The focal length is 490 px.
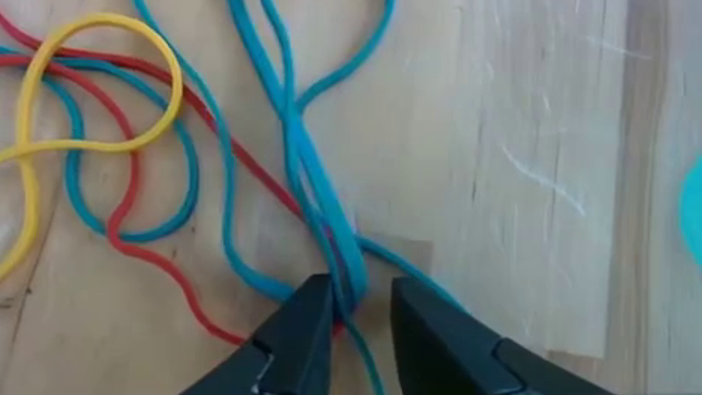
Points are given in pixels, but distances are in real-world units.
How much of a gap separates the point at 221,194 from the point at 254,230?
0.011 metres

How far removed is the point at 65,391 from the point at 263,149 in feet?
0.224

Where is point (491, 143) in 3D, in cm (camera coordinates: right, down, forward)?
(3.4, -1.3, 12.2)

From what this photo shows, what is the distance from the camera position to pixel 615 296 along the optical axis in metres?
0.119

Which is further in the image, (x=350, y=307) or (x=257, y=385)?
(x=350, y=307)

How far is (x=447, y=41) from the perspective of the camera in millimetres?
126

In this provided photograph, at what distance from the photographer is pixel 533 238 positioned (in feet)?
0.390

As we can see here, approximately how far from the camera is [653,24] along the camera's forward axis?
0.134 metres

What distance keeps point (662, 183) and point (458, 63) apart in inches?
2.32

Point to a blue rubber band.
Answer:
(315, 199)

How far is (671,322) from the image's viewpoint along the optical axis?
11.9cm

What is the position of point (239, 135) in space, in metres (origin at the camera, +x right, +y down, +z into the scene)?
(-0.026, -0.014, 0.115)

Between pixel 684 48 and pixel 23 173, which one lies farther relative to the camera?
pixel 684 48

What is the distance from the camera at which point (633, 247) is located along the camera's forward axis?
121 mm

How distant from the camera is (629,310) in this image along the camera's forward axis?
0.118m

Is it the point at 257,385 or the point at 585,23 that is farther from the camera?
the point at 585,23

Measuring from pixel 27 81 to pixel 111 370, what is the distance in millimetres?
66

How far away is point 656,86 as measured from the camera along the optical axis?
0.428 feet
